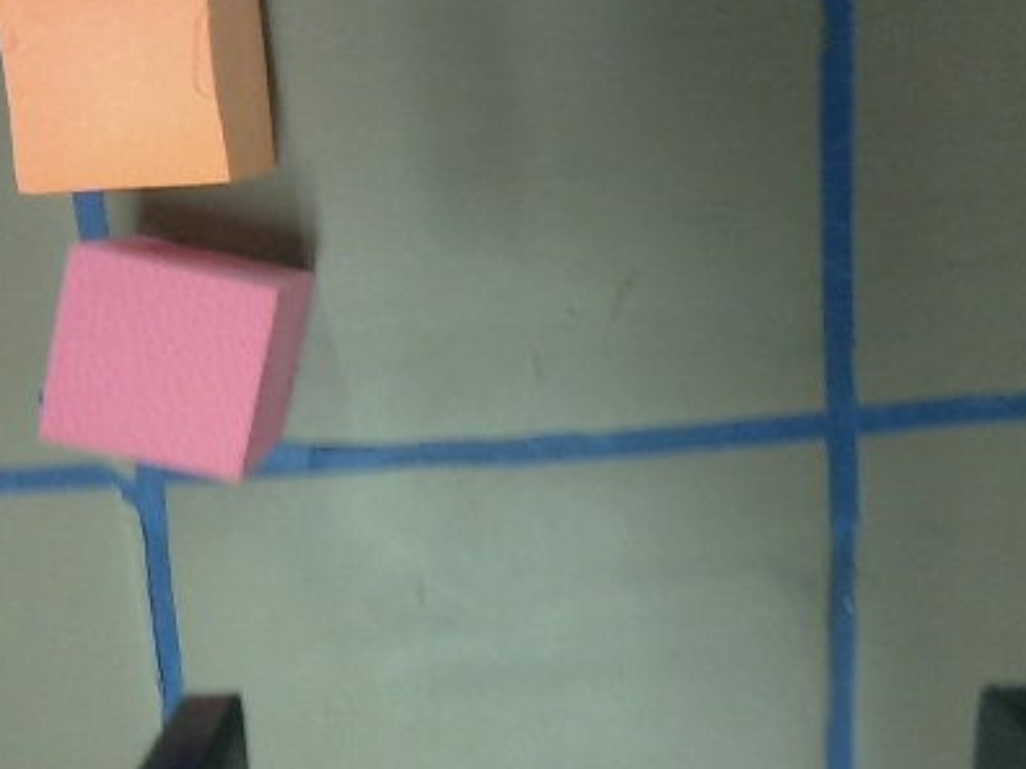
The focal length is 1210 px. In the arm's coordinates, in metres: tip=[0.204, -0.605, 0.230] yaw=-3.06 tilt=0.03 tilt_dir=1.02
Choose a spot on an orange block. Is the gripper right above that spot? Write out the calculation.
Orange block: pixel (130, 47)
Where the gripper would land: (588, 360)
Offset right in the picture ≈ -0.121 m
Offset up in the picture ≈ 0.097 m
Picture right, in the arm's axes = (cos(yaw), sin(yaw)) = (cos(-3.06), sin(-3.06)) = (-0.997, -0.082)
Picture up, in the arm's axes = (-sin(yaw), cos(yaw)) = (0.082, -0.997)
Move = offset right · picture right + offset up · picture up = -0.121 · (-0.997, -0.082) + 0.097 · (0.082, -0.997) = (0.129, -0.087) m
Goal = tip + move = (0.204, -0.605) + (0.129, -0.087) = (0.333, -0.692) m
Length of the move = √(0.129² + (-0.087)²) = 0.156 m
Lined up (within 0.02 m)? 0.156 ≥ 0.02, so no
